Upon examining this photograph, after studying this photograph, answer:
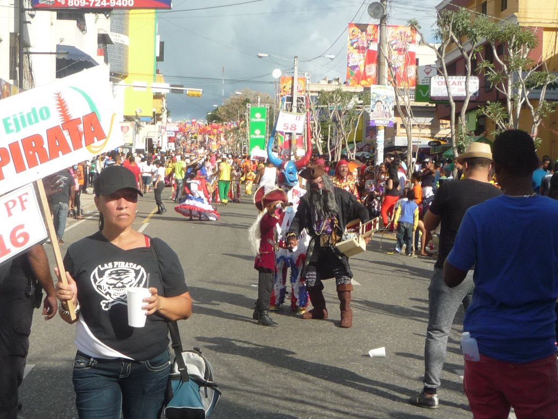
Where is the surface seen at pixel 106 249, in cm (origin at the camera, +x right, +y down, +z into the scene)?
(-71, 16, 395)

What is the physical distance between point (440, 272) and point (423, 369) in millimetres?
1642

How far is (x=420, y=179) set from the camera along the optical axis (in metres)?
21.3

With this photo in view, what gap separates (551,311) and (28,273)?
10.9 ft

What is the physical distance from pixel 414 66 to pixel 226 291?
40.1 metres

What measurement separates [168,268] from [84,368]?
550 mm

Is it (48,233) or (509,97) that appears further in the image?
(509,97)

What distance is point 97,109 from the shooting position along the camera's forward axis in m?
4.74

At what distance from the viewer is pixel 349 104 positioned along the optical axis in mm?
57396

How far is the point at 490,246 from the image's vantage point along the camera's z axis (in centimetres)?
432

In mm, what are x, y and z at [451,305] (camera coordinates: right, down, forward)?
(1157, 647, 6513)

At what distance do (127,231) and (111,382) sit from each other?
667 mm

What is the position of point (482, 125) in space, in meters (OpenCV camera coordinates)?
(9.82, -4.04, 47.56)

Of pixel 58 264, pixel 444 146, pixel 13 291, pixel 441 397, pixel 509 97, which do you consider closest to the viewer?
pixel 58 264

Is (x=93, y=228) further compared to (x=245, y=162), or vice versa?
(x=245, y=162)

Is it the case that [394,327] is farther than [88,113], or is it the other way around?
[394,327]

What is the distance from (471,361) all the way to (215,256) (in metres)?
13.7

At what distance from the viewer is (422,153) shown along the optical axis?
46956mm

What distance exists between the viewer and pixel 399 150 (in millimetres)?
53397

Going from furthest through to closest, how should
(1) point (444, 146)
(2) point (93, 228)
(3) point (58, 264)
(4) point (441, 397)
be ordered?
(1) point (444, 146), (2) point (93, 228), (4) point (441, 397), (3) point (58, 264)

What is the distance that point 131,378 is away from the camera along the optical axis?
3.92 meters

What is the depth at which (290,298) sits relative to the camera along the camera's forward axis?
39.1 feet

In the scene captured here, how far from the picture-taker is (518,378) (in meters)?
4.20
